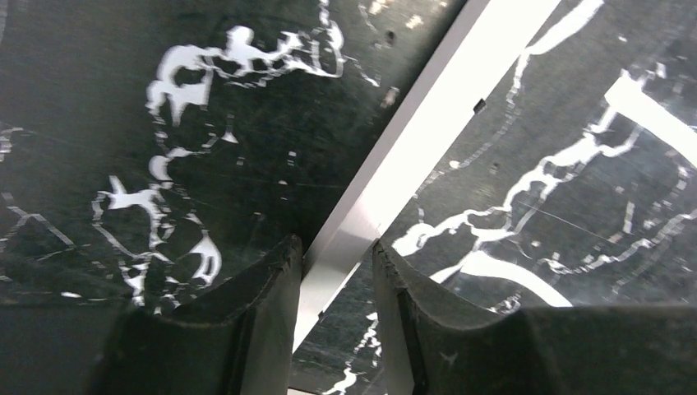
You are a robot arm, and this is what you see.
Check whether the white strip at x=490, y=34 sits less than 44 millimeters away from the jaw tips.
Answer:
No
